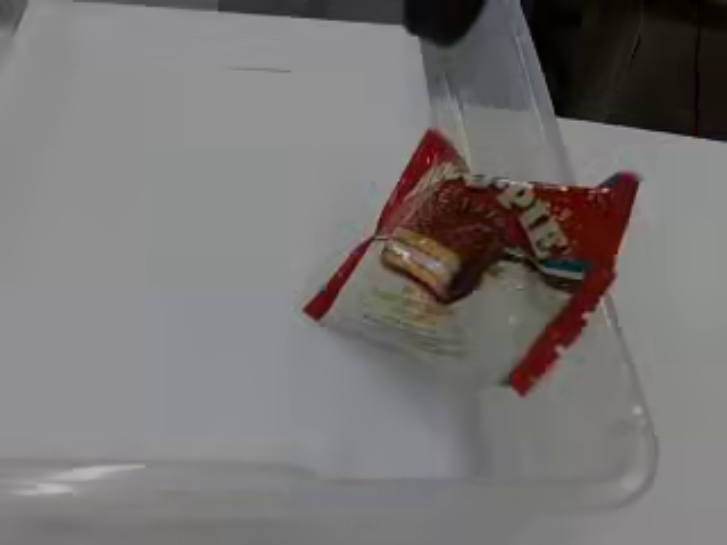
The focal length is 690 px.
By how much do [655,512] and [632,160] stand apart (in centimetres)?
29.6

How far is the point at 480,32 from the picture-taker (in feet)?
1.214

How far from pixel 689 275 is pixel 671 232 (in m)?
0.041

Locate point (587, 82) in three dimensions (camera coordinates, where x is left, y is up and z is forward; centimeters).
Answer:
(-54.7, 47.2, 172.3)

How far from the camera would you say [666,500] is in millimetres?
401

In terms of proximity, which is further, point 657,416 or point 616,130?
point 616,130

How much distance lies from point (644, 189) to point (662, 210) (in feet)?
0.076

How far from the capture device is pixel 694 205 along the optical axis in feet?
1.799

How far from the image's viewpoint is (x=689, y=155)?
1.915 ft

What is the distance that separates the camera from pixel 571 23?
1.753m

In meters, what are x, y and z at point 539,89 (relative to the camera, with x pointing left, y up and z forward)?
(-0.076, 0.081, 0.307)

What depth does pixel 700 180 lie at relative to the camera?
22.29 inches

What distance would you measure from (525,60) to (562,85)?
160.6cm

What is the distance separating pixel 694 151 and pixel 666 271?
0.144 metres

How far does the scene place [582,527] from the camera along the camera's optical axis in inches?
15.24

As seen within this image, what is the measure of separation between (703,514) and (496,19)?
0.299 meters

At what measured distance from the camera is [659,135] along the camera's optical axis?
59.6 cm

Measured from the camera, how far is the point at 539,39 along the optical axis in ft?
5.944

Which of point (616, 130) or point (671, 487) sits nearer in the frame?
point (671, 487)

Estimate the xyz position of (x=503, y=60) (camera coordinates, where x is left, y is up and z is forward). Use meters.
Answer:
(-0.067, 0.105, 0.342)
